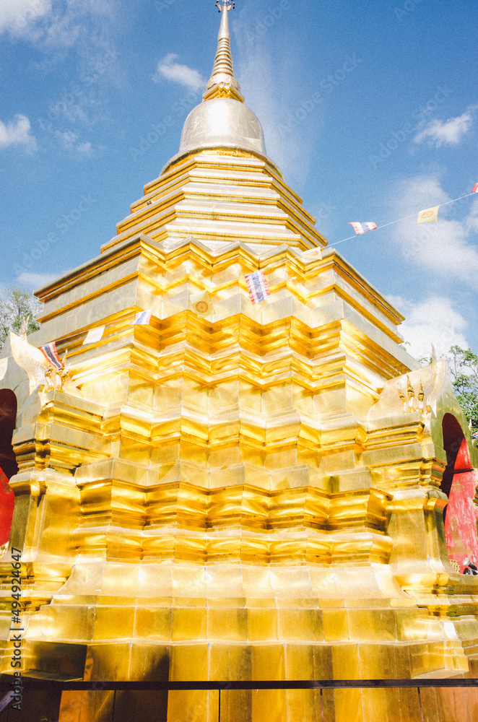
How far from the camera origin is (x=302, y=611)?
20.5 feet

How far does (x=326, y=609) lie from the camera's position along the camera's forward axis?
248 inches

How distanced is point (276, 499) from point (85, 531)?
96.5 inches

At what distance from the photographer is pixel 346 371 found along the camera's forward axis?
28.3 ft

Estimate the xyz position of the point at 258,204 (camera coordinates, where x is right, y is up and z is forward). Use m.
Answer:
(0.44, 3.47, 12.42)

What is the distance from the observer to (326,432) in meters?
8.09

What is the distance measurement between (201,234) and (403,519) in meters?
6.58

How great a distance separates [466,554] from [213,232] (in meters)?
7.61

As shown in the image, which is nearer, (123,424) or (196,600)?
(196,600)

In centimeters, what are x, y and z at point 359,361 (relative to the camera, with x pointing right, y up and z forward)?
(203, -1, 937)

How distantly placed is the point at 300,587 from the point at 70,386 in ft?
14.1

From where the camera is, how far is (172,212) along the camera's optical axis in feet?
38.8

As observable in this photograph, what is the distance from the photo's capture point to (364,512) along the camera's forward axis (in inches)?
284

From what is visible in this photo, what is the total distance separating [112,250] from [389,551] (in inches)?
260

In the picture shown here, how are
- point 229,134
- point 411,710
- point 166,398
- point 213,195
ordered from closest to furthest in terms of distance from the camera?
point 411,710 → point 166,398 → point 213,195 → point 229,134

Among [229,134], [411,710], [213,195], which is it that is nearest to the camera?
[411,710]

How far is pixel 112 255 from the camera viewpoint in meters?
9.82

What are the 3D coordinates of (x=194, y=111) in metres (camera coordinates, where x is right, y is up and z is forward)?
(-1.30, 7.30, 16.36)

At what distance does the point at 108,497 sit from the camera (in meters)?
7.00

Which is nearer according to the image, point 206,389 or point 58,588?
point 58,588

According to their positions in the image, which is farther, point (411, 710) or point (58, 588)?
point (58, 588)

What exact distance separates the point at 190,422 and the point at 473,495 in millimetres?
5669

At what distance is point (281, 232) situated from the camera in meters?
11.3
